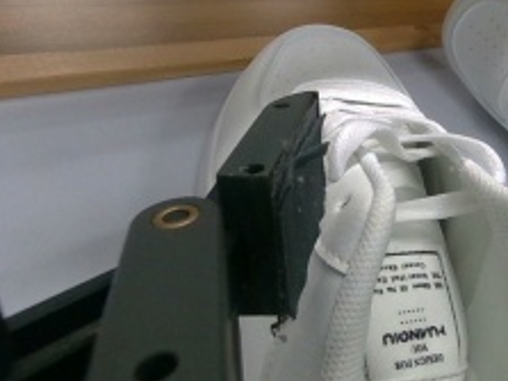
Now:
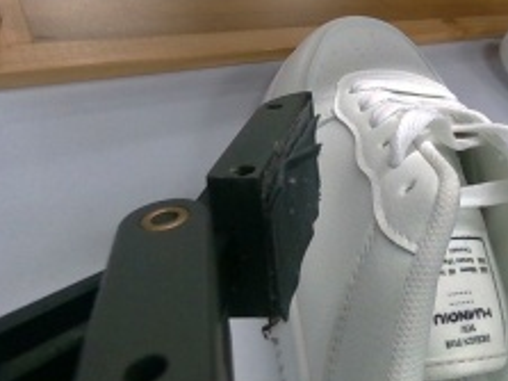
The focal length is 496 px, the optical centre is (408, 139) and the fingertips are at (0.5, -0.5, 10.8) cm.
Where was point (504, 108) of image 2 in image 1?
[471, 115]
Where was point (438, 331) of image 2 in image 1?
[387, 352]
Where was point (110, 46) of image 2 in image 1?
[61, 59]
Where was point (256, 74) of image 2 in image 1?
[214, 85]
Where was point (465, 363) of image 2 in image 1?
out of view
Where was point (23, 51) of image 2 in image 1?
out of view
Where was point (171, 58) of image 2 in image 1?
[127, 70]
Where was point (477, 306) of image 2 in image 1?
[429, 325]
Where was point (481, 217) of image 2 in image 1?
[440, 230]
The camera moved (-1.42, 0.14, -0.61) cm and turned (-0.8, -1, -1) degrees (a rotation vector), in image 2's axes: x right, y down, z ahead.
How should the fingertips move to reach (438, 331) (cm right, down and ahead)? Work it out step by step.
Match in image 1: (387, 352)
Lens distortion: small
Without the rotation = (387, 352) rotated by (0.8, 1, 1) degrees = (392, 343)
Disparity in x = 392 - 438 = -46 px
Pixels from centre = 392 - 408 = -16 px
Depth = (focal length * move right - pixels from centre * move ahead) / disparity = (496 * (-1.42) - (-16) * (-0.61)) / (-46) = (-704.32 - 9.76) / (-46) = -714.08 / (-46) = 15.5 cm
Right of the camera = (x - centre x) * depth / focal length = (438 - 408) * 15.5 / 496 = 0.9 cm
Down from the camera = (y - centre y) * depth / focal length = (331 - 139) * 15.5 / 496 = 6.0 cm
From the fingertips = (right, down, depth) - fingertips = (0.9, 6.0, 15.5) - (0.5, -0.5, 10.8) = (0.4, 6.5, 4.7) cm
Would closing now pinch that exact spot? no
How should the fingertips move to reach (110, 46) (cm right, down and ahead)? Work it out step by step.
Match in image 1: (61, 59)
Lens distortion: small
Without the rotation = (61, 59) rotated by (0.8, 1, 1) degrees = (74, 47)
Disparity in x = 74 - 110 = -36 px
Pixels from centre = 74 - 408 = -334 px
Depth = (focal length * move right - pixels from centre * move ahead) / disparity = (496 * (-1.42) - (-334) * (-0.61)) / (-36) = (-704.32 - 203.74) / (-36) = -908.06 / (-36) = 25.2 cm
Right of the camera ~ -15.3 cm
Down from the camera ~ -4.8 cm
From the fingertips = (right, down, depth) - fingertips = (-15.3, -4.8, 25.2) - (0.5, -0.5, 10.8) = (-15.8, -4.3, 14.4) cm
Would closing now pinch that exact spot? no
